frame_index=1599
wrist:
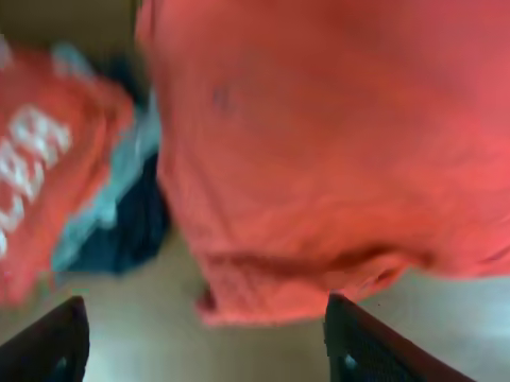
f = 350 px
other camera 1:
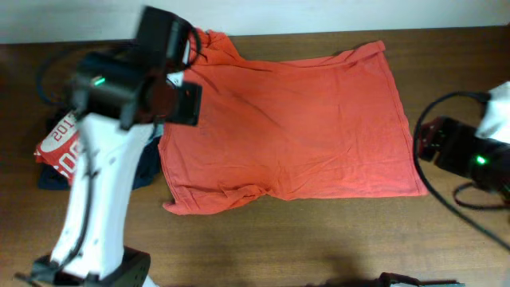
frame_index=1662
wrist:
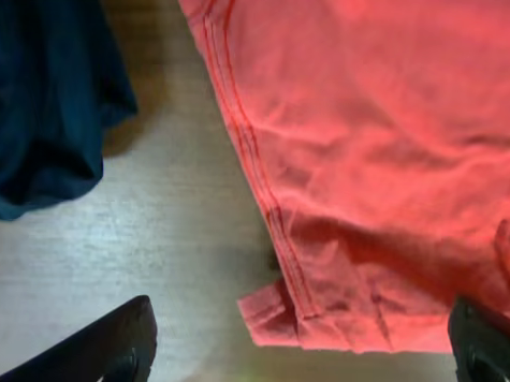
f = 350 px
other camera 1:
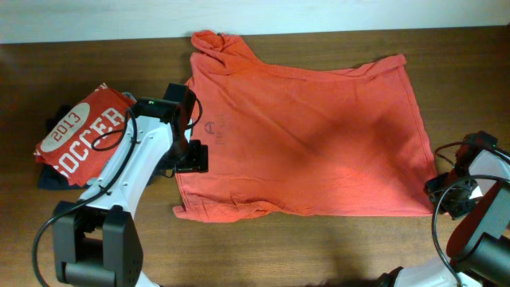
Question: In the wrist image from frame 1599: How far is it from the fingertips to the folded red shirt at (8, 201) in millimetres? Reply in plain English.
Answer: The folded red shirt at (8, 201) lies roughly 320 millimeters from the fingertips.

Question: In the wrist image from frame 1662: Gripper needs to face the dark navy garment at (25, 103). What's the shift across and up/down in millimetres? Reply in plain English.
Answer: The gripper is lined up with the dark navy garment at (25, 103) once it moves 107 millimeters to the left and 44 millimeters up.

